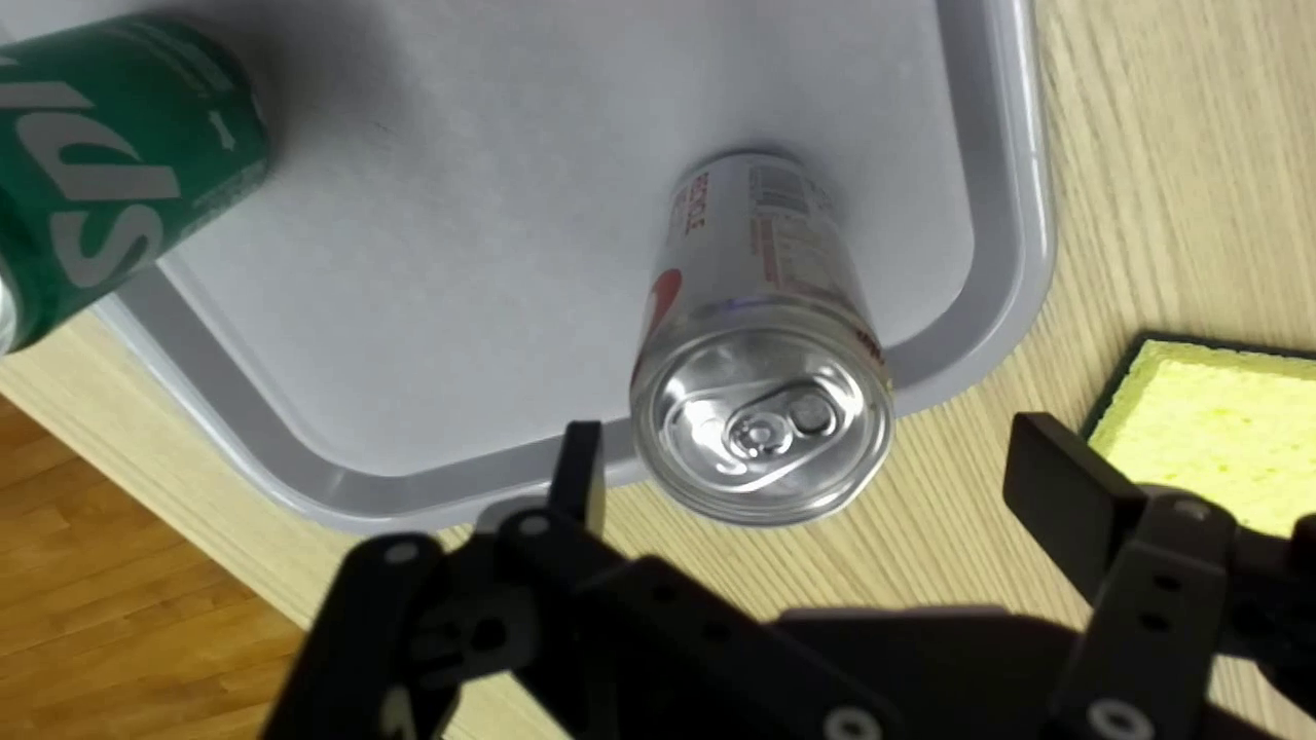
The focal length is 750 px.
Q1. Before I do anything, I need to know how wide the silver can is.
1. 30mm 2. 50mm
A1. 2

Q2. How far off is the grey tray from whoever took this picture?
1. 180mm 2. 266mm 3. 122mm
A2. 2

